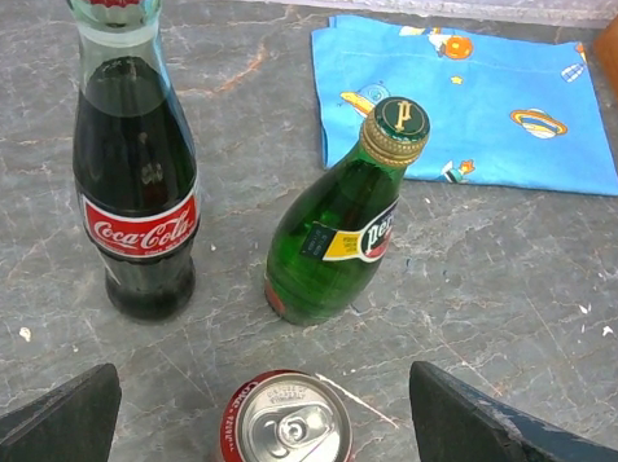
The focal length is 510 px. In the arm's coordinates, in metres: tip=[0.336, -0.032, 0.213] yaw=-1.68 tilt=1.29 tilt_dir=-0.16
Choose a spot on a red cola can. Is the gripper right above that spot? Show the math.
Red cola can: at (283, 452)
Spot straight below the gripper: (233, 426)
Gap right in the picture ≈ 0.022 m
Gap up in the picture ≈ -0.012 m
Picture right, in the arm's axes = (cos(yaw), sin(yaw)) = (cos(-1.68), sin(-1.68)) = (-0.109, -0.994)
Picture up, in the arm's axes = (-sin(yaw), cos(yaw)) = (0.994, -0.109)
Move = gap right × picture right + gap up × picture up = 0.022 × (-0.109, -0.994) + (-0.012) × (0.994, -0.109) = (-0.014, -0.021) m
New position = tip + move = (0.336, -0.032) + (-0.014, -0.021) = (0.322, -0.053) m
Distance to move = √((-0.014)² + (-0.021)²) = 0.025 m
Lined up (within 0.02 m)? 0.025 ≥ 0.02, so no
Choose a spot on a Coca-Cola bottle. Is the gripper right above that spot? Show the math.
Coca-Cola bottle: at (134, 157)
Spot straight below the gripper: (233, 426)
Gap right in the picture ≈ -0.046 m
Gap up in the picture ≈ 0.090 m
Picture right, in the arm's axes = (cos(yaw), sin(yaw)) = (cos(-1.68), sin(-1.68)) = (-0.109, -0.994)
Picture up, in the arm's axes = (-sin(yaw), cos(yaw)) = (0.994, -0.109)
Move = gap right × picture right + gap up × picture up = -0.046 × (-0.109, -0.994) + 0.090 × (0.994, -0.109) = (0.094, 0.036) m
New position = tip + move = (0.336, -0.032) + (0.094, 0.036) = (0.430, 0.004) m
Distance to move = √(0.094² + 0.036²) = 0.101 m
Lined up (within 0.02 m)? 0.101 ≥ 0.02, so no
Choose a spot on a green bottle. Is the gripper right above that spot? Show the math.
Green bottle: at (332, 237)
Spot straight below the gripper: (233, 426)
Gap right in the picture ≈ 0.050 m
Gap up in the picture ≈ 0.098 m
Picture right, in the arm's axes = (cos(yaw), sin(yaw)) = (cos(-1.68), sin(-1.68)) = (-0.109, -0.994)
Picture up, in the arm's axes = (-sin(yaw), cos(yaw)) = (0.994, -0.109)
Move = gap right × picture right + gap up × picture up = 0.050 × (-0.109, -0.994) + 0.098 × (0.994, -0.109) = (0.092, -0.060) m
New position = tip + move = (0.336, -0.032) + (0.092, -0.060) = (0.428, -0.092) m
Distance to move = √(0.092² + (-0.060)²) = 0.110 m
Lined up (within 0.02 m)? 0.110 ≥ 0.02, so no
